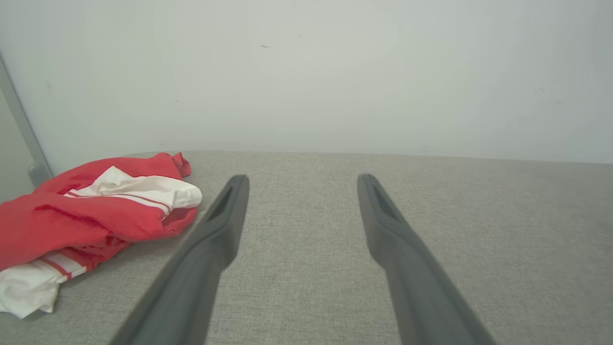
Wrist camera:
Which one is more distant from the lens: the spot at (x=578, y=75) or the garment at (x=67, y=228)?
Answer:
spot at (x=578, y=75)
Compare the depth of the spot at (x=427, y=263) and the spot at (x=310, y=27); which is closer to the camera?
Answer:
spot at (x=427, y=263)
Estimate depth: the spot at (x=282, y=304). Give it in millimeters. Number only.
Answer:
226
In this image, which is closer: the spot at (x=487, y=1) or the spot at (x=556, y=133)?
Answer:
spot at (x=487, y=1)
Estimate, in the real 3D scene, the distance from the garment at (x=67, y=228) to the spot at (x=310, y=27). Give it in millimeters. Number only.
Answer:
497
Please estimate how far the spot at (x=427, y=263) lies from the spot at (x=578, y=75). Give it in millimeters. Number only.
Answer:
765
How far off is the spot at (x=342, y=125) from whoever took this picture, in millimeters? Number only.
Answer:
625
